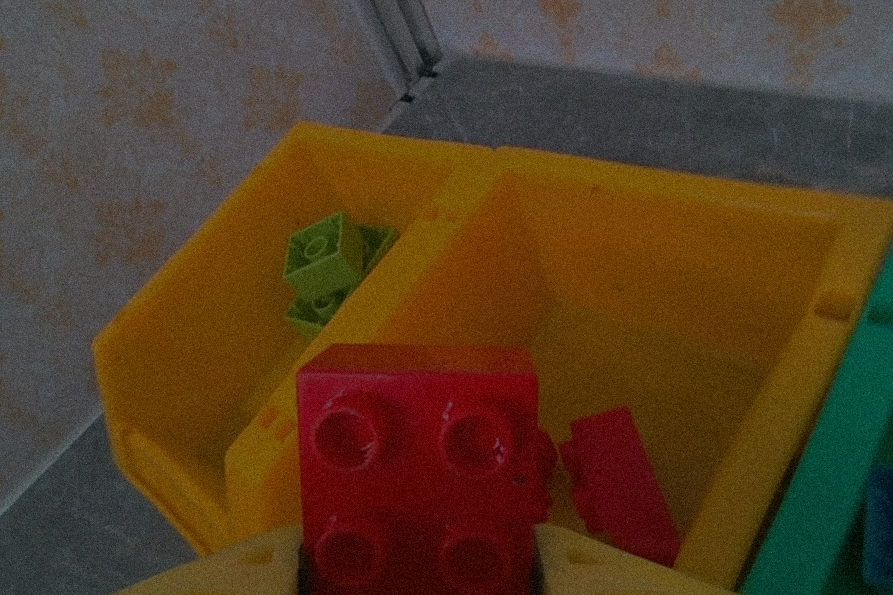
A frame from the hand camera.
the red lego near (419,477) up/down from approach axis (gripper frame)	up by 24 mm
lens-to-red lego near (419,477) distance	75 mm
